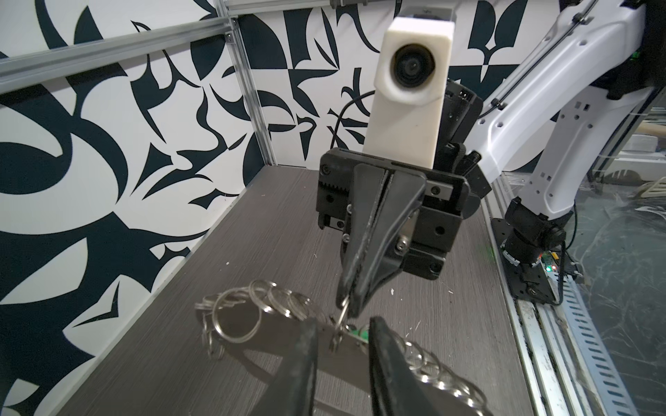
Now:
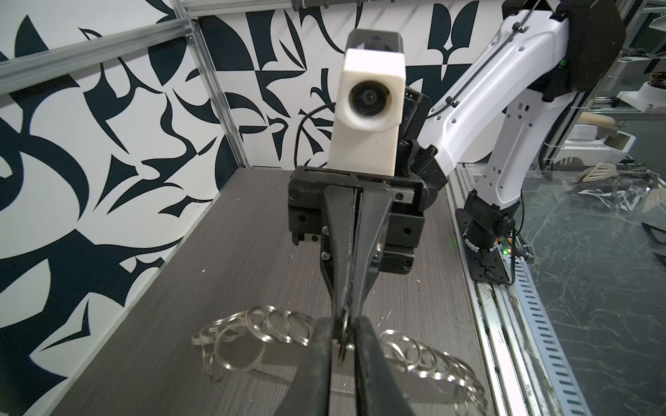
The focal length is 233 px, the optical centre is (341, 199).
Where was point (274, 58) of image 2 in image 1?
[307, 57]
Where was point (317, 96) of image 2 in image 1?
[348, 95]
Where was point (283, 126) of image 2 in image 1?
[311, 125]
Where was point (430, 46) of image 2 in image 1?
[470, 45]
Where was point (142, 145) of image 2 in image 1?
[179, 135]
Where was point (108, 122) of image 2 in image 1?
[150, 111]
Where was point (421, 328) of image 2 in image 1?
[454, 344]
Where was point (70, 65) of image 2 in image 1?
[120, 54]
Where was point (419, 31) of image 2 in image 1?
[460, 28]
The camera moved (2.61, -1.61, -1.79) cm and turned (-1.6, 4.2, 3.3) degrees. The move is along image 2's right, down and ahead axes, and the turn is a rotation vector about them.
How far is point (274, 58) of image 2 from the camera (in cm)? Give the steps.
In image 1: (307, 57)
Lens distortion: small, but non-square pixels can throw off triangulation
Estimated depth ~ 67.2 cm
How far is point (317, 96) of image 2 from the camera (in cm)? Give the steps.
In image 1: (348, 95)
Lens distortion: small, but non-square pixels can throw off triangulation
Estimated depth ~ 71.7 cm
